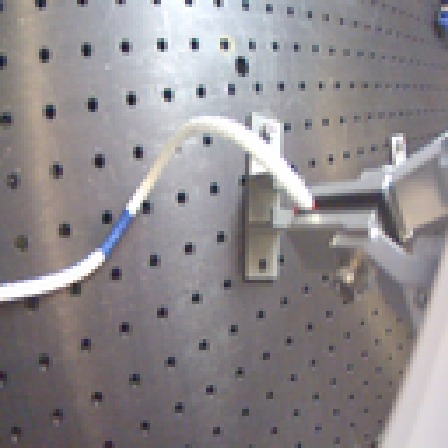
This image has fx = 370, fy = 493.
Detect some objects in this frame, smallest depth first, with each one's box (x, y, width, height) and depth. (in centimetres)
- white cable: [0, 116, 315, 185], 13.1 cm
- grey metal bracket: [245, 112, 39, 168], 25.2 cm

